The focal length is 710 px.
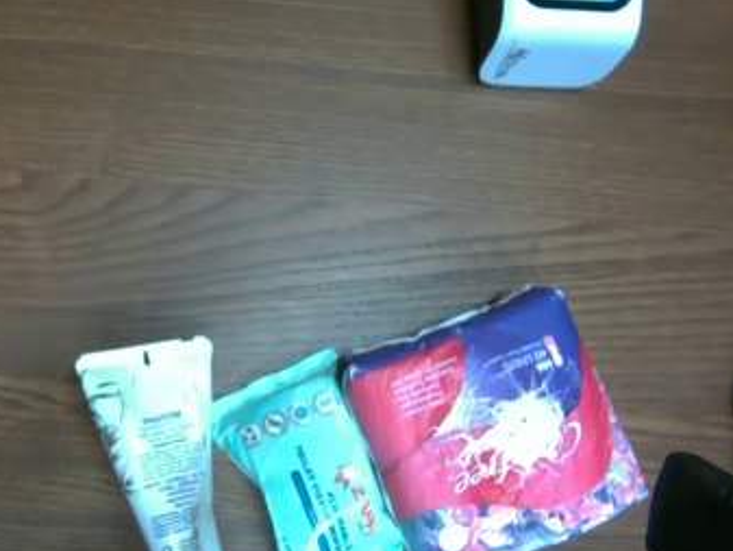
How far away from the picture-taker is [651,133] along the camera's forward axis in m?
0.510

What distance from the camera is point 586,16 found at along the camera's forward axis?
43.9 centimetres

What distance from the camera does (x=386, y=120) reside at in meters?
0.466

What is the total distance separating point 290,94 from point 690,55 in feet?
0.954

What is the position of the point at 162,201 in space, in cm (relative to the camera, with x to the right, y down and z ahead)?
(-12.6, -4.5, 42.1)

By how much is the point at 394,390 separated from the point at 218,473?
115mm

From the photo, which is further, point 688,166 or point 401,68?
point 688,166

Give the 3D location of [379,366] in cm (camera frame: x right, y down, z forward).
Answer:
(0.5, 4.8, 38.2)

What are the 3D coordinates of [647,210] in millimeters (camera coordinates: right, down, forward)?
(184, -44, 498)

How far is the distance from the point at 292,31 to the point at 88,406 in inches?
10.67

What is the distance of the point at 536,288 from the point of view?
1.396 feet

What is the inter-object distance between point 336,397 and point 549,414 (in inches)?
4.39

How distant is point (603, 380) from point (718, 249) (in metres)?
0.125

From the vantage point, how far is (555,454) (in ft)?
1.270

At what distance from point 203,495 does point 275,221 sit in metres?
0.166

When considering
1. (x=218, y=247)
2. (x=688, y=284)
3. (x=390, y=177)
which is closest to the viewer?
(x=218, y=247)

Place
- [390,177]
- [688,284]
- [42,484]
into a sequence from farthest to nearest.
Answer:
[688,284] → [390,177] → [42,484]

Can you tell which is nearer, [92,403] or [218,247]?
[92,403]

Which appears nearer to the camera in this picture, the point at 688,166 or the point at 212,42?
the point at 212,42

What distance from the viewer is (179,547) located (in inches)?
13.53

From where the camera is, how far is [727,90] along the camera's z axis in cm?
53.1

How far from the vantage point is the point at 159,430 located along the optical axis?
35.7 centimetres

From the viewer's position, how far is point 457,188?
469 mm
